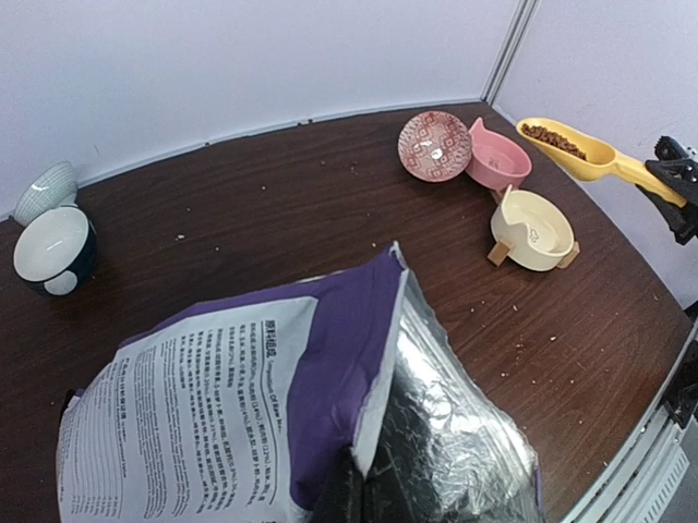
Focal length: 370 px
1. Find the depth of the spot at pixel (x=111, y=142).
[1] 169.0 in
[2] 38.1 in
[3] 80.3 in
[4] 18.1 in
4
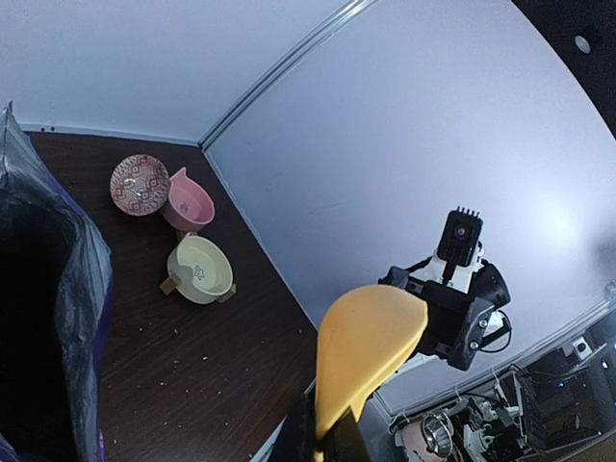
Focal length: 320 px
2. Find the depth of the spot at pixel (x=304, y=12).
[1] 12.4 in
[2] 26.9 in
2
